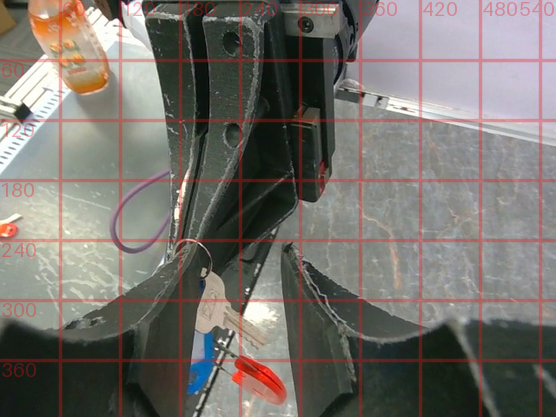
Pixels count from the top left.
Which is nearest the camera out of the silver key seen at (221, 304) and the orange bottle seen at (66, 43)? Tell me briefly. Should be the silver key.
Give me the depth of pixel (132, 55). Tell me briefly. Maybe 713 millimetres.
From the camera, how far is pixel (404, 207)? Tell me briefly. Around 535 millimetres.
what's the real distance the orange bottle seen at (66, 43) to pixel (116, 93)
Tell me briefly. Somewhere around 116 millimetres.
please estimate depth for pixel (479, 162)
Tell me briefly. 572 millimetres.
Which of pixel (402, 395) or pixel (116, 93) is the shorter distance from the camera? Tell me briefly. Closer: pixel (402, 395)
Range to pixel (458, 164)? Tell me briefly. The depth is 570 millimetres.
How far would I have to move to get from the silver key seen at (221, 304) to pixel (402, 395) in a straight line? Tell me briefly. roughly 132 millimetres
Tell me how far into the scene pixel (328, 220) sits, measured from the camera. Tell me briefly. About 528 millimetres.
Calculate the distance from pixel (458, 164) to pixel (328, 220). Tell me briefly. 213 millimetres
